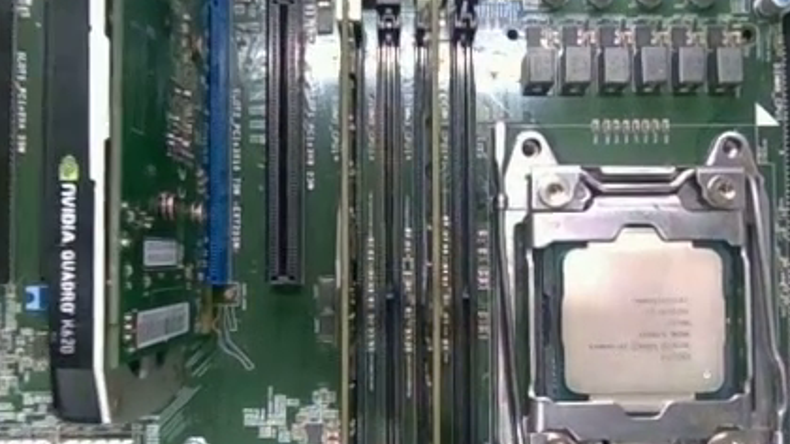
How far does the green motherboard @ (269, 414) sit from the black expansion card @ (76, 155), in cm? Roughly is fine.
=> 10 cm
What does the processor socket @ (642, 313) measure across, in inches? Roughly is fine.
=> Somewhere near 2 in.
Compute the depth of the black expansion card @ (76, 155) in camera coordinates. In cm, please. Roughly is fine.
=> About 14 cm from the camera.
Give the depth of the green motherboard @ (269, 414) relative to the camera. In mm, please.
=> Looks like 204 mm.
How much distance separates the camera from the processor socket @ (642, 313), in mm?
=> Roughly 198 mm.
